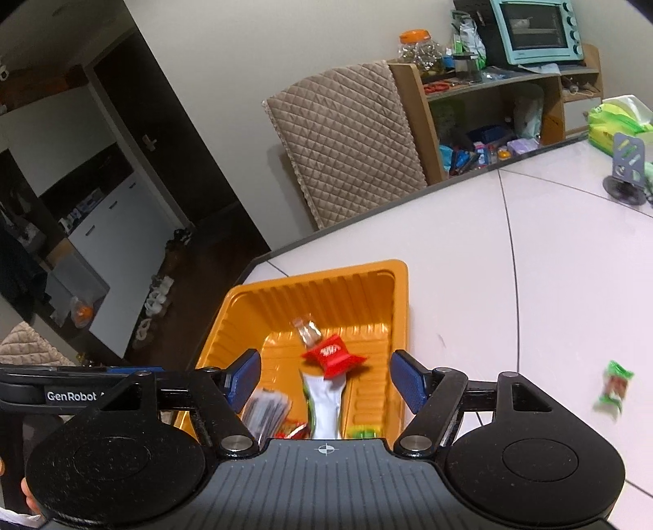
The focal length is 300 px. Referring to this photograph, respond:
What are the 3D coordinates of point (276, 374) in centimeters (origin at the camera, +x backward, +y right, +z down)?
(-33.3, -5.7, 10.5)

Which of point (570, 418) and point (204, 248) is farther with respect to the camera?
point (204, 248)

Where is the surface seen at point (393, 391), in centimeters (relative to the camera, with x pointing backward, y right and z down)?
(-20.4, 4.7, 7.8)

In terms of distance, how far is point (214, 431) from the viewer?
0.061 metres

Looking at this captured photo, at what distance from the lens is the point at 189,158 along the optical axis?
97.55 inches

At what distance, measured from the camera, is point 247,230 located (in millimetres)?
2338

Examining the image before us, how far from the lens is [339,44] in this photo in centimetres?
87.6

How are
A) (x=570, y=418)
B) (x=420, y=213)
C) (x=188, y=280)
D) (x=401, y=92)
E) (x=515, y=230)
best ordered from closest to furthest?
1. (x=570, y=418)
2. (x=515, y=230)
3. (x=420, y=213)
4. (x=401, y=92)
5. (x=188, y=280)

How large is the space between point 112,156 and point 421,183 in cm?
261.9

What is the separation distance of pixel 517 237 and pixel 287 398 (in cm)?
33.7

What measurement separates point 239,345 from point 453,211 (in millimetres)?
348

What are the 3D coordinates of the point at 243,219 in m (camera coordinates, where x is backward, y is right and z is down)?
(-2.486, -0.705, -0.528)

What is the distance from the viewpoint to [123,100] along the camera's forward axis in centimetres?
196.6

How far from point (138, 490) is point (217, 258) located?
7.698 ft

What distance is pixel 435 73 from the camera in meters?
0.848

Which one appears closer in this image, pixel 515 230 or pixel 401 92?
pixel 515 230

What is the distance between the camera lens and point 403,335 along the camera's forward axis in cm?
23.3

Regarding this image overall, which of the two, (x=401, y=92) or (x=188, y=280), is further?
(x=188, y=280)

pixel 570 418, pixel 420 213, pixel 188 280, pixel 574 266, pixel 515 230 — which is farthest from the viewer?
pixel 188 280

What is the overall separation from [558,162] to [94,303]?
2399 millimetres

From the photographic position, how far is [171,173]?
100.57 inches

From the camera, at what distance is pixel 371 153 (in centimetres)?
97.3

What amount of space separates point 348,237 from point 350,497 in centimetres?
44.3
